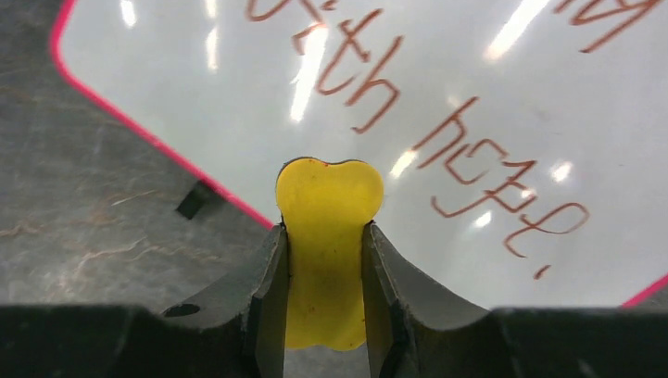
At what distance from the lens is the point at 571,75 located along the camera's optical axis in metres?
0.228

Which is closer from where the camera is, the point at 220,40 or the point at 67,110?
the point at 220,40

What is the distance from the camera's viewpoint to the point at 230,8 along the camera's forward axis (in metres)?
0.234

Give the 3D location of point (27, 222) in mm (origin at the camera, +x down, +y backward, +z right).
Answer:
(23, -270, -210)

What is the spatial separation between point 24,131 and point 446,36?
292mm

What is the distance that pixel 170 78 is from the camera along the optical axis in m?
0.253

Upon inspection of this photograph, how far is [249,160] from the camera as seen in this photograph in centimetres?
26.8

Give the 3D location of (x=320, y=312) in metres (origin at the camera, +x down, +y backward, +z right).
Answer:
(0.045, -0.146, -0.005)

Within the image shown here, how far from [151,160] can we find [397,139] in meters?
0.184

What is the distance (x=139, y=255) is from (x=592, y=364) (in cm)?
30.3

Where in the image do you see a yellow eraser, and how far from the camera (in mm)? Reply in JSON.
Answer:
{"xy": [328, 243], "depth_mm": 141}

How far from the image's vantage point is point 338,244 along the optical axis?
142 millimetres

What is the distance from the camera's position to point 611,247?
0.865 ft

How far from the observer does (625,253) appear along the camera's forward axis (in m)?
0.264

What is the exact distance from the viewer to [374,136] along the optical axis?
25.3cm

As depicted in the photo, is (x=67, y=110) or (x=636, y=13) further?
(x=67, y=110)

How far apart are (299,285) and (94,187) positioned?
218 millimetres

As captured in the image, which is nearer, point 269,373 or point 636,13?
point 269,373
